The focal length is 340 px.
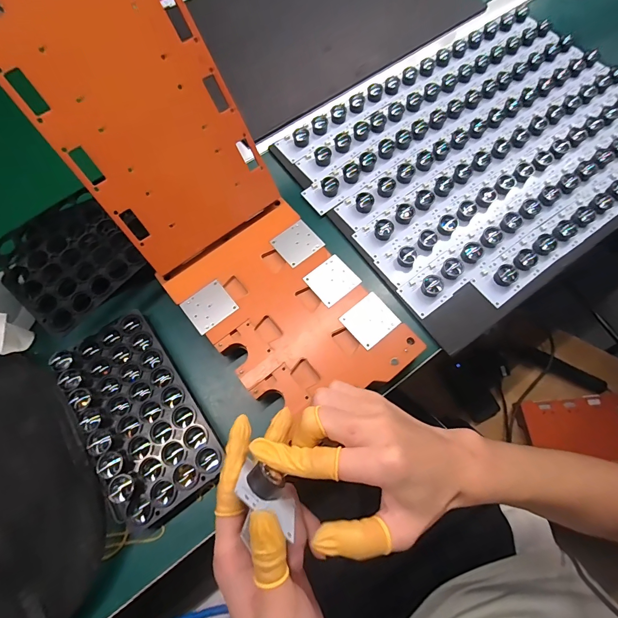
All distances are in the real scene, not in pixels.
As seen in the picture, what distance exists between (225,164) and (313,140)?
17.4cm

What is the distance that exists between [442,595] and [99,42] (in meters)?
0.67

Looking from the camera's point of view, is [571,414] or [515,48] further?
[571,414]

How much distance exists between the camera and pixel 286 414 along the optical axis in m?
0.26

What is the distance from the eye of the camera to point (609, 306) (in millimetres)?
1297

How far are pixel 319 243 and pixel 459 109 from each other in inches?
11.69

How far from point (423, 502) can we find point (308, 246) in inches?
10.51

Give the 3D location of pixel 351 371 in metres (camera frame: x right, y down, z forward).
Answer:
(0.043, 0.062, 0.341)

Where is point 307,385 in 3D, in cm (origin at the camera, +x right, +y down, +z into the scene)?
(-0.1, 7.5, 33.7)

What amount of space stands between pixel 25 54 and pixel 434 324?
432mm

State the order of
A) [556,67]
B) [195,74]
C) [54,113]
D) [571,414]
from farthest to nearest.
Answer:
1. [571,414]
2. [556,67]
3. [195,74]
4. [54,113]

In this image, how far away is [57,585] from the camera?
296mm

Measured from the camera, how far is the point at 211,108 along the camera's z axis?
33.1 cm

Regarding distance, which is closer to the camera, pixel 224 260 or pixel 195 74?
pixel 195 74

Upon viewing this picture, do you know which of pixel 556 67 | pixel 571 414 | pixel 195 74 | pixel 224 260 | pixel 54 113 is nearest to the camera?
pixel 54 113

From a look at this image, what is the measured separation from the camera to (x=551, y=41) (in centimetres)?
52.5

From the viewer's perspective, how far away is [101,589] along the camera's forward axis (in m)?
0.30

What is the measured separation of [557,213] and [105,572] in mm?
615

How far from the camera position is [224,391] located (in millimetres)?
371

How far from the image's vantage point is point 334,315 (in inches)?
14.18

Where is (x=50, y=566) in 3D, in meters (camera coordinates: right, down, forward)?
(-0.226, 0.225, 0.299)

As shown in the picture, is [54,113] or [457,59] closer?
[54,113]

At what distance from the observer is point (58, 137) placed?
28.5 centimetres
